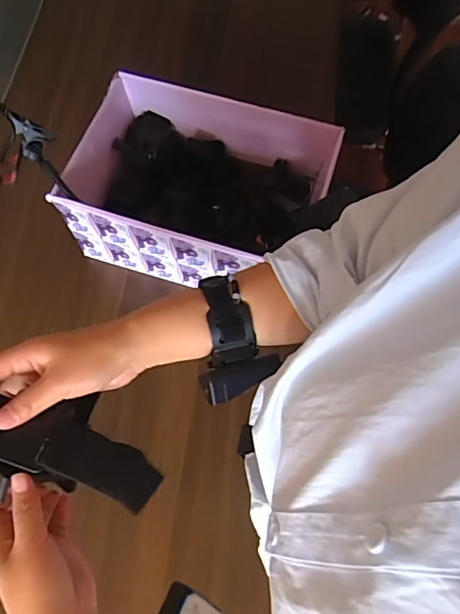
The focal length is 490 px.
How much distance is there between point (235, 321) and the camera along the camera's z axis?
398 mm

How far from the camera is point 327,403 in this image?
0.27 metres

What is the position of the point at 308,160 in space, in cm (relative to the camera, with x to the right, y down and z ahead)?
(11.4, -21.1, 70.6)

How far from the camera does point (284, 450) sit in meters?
0.30

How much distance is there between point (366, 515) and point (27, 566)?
0.24 meters

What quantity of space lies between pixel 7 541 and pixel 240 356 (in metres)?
0.22

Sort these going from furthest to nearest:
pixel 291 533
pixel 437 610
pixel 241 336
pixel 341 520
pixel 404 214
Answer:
pixel 241 336 > pixel 404 214 > pixel 291 533 > pixel 341 520 > pixel 437 610

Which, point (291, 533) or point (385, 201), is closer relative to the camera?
point (291, 533)

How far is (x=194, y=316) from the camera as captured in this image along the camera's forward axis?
0.40m

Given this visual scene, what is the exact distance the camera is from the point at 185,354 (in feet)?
1.34

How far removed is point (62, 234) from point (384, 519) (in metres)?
0.62

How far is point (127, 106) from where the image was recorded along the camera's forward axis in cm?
71.8

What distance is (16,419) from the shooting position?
1.176 feet

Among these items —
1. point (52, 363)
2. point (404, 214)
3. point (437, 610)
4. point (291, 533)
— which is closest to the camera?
point (437, 610)

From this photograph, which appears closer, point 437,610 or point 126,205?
point 437,610

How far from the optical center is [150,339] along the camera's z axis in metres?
0.39

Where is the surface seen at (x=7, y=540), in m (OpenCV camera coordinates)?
(-0.164, 0.171, 0.360)

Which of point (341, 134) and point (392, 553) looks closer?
point (392, 553)

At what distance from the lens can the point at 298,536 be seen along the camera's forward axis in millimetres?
260

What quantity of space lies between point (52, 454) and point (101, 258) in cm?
41.6

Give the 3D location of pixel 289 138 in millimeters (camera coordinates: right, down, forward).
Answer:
(82, -234, 679)

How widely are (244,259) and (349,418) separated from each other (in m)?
0.36

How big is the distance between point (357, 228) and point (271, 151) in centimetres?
37.5
